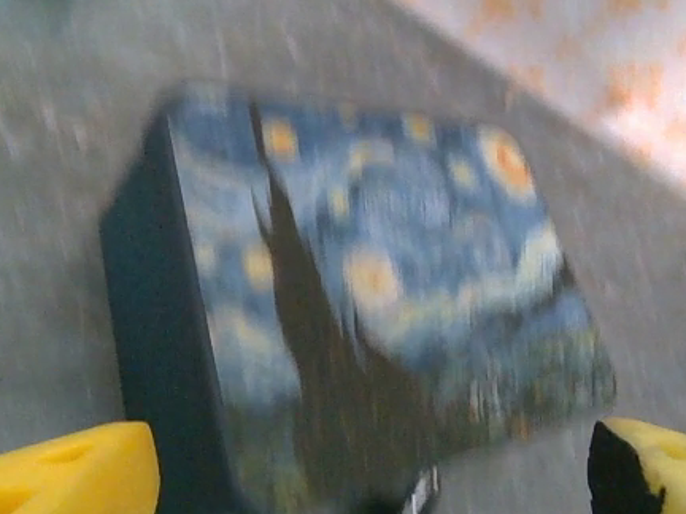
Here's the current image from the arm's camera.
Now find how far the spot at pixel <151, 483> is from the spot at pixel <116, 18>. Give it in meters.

0.248 meters

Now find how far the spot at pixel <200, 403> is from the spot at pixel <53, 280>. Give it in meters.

0.092 meters

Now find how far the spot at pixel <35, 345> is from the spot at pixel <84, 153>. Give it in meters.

0.080 meters

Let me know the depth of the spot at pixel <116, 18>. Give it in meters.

0.284 meters

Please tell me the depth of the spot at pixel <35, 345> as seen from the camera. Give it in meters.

0.210 meters

